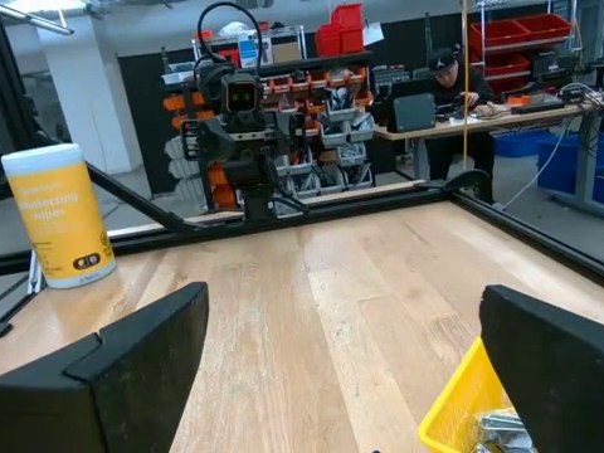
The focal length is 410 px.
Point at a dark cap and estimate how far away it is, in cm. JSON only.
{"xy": [438, 68], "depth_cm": 239.0}
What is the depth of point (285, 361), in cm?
39.1
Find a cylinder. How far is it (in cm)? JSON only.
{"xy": [45, 170], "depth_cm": 58.0}
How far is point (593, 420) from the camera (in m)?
0.07
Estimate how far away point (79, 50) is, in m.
4.87
